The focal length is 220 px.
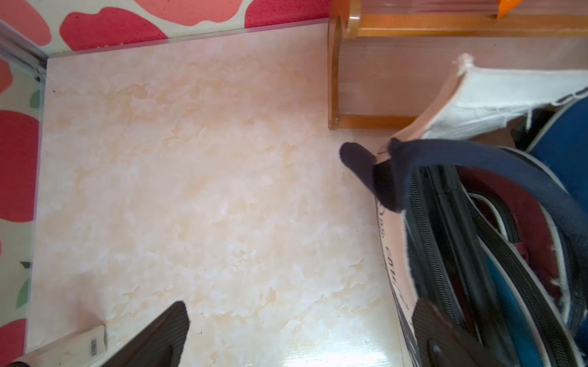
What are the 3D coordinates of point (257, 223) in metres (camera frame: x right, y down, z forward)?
(-0.057, 0.059, 0.356)

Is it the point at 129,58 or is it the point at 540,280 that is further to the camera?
the point at 129,58

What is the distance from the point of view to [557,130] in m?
0.181

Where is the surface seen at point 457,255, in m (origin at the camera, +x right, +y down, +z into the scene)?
(0.133, 0.055, 0.180)

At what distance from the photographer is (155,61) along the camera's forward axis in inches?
16.17

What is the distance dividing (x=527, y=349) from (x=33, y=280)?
604mm

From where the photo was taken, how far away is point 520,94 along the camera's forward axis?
137 mm

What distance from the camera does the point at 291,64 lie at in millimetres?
401

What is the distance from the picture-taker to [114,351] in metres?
0.331

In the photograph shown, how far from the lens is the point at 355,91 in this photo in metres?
0.385

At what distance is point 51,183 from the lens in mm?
379

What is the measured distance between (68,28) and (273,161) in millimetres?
422

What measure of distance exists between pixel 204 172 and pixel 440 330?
0.362 meters

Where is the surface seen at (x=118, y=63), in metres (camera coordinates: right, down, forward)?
(-0.317, -0.205, 0.412)

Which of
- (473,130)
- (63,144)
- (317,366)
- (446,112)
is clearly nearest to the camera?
(446,112)

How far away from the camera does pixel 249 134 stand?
382mm

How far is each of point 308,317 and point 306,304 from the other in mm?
17

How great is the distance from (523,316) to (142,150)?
0.499 m

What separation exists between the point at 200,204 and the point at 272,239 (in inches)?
5.01

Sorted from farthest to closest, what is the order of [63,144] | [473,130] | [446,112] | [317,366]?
[63,144], [317,366], [473,130], [446,112]

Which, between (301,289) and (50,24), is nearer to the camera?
(301,289)

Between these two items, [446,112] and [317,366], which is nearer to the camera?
[446,112]

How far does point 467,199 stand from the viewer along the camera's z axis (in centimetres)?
19.1
